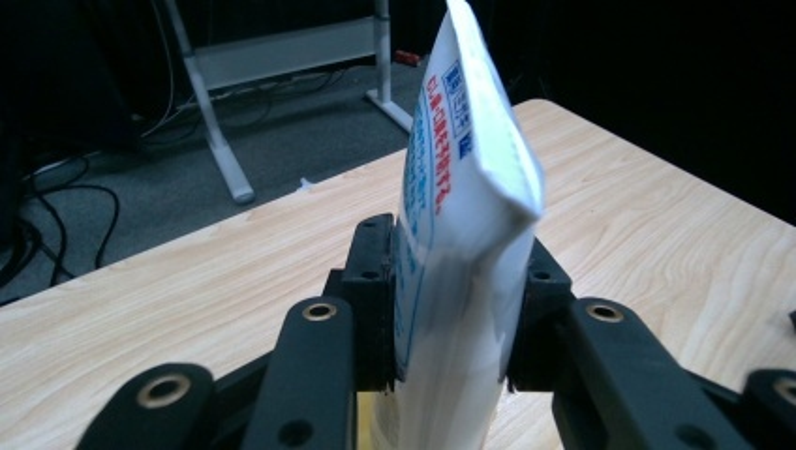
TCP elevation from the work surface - 0.22 m
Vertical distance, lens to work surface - 0.30 m
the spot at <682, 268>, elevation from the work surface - 0.00 m
